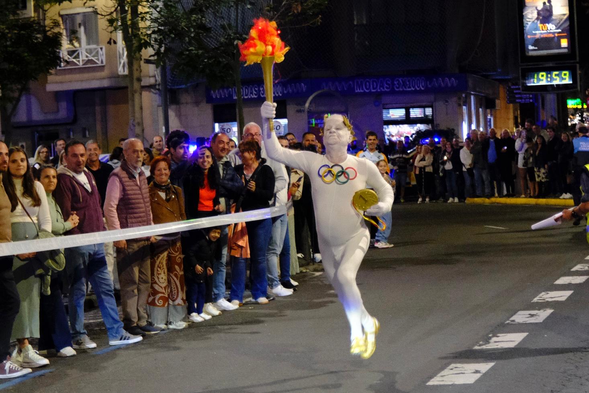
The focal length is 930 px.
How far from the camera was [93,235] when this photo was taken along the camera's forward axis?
910cm

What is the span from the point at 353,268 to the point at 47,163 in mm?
6937

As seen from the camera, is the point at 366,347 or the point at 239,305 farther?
the point at 239,305

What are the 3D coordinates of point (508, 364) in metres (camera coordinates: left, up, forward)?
(-1.74, -1.37, 7.61)

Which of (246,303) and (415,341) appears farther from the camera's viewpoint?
(246,303)

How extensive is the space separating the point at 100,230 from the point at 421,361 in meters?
3.69

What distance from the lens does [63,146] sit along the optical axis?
14.1 metres

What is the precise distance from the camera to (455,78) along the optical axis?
37.0m

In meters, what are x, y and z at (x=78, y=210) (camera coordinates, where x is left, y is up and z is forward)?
(2.21, -0.14, 9.55)

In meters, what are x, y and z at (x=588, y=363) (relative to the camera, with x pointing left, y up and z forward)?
(-2.37, -1.35, 7.54)

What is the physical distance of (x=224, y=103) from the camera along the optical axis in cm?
3981

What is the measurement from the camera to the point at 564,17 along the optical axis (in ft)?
90.3

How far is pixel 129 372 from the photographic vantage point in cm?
811

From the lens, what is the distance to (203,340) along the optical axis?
9477 mm

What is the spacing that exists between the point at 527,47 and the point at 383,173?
13.6 m

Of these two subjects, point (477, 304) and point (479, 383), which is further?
point (477, 304)

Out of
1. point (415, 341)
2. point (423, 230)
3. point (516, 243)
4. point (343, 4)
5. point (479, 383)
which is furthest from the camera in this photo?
point (343, 4)

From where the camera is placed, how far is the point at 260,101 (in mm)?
38281

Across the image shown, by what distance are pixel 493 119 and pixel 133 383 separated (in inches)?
1633

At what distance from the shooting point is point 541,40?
27375 mm

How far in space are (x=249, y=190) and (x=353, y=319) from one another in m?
4.19

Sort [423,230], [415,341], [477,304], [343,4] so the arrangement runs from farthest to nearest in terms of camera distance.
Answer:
[343,4], [423,230], [477,304], [415,341]

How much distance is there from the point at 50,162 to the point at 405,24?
25.4 m
